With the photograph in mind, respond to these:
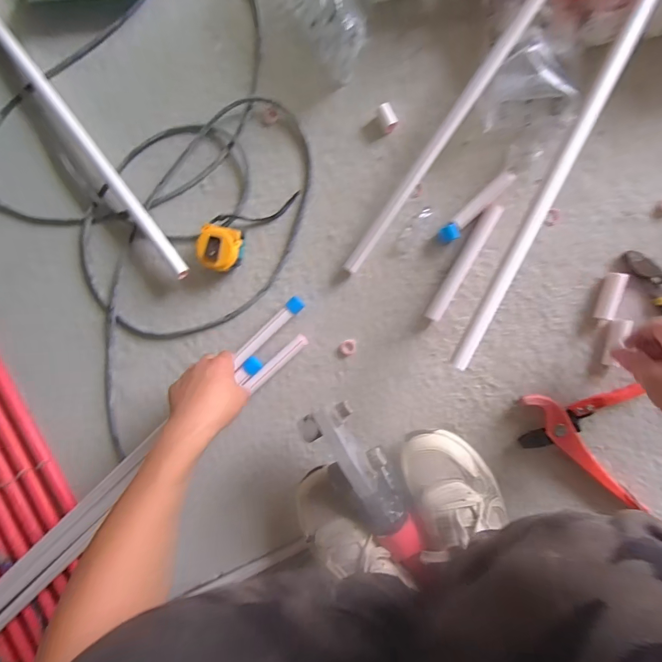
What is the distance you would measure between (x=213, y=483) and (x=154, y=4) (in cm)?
75.7

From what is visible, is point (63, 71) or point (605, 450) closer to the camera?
point (605, 450)

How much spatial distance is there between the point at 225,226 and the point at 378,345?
0.295 m

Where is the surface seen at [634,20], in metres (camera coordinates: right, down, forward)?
(0.341, -0.349, 0.421)

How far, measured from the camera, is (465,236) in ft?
1.709

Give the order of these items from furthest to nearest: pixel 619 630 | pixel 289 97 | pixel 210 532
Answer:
1. pixel 210 532
2. pixel 289 97
3. pixel 619 630

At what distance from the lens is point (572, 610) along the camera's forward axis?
0.439 ft

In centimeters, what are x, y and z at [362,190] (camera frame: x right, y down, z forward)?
(4.7, -20.6, 54.8)

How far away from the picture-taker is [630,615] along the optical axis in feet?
0.413

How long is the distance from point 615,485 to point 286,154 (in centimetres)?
65.3

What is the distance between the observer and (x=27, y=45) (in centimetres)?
60.6

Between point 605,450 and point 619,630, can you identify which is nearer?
point 619,630

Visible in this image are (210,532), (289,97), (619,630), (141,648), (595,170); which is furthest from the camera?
(210,532)

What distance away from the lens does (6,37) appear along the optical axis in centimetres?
60.6

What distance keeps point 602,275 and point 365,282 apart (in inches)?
12.54

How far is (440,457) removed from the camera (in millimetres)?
494

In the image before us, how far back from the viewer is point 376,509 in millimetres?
475

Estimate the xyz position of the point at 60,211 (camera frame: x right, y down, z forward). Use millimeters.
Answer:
(-440, -195, 611)

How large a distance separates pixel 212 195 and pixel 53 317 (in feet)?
1.165

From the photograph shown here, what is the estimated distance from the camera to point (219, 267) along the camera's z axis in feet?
1.802

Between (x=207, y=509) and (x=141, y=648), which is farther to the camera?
(x=207, y=509)

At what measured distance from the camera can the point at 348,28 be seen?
1.553ft

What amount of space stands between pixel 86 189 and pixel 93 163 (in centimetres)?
4.1
